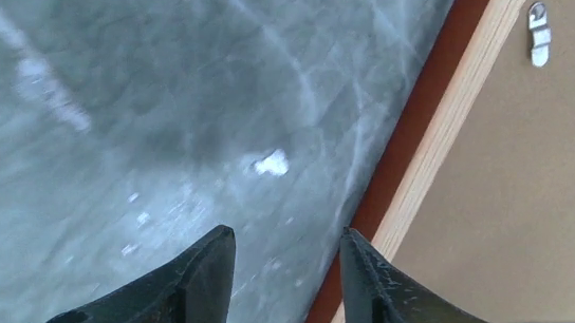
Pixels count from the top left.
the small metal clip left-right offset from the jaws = right 9.8 cm
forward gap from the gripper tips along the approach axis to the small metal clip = 7.8 cm
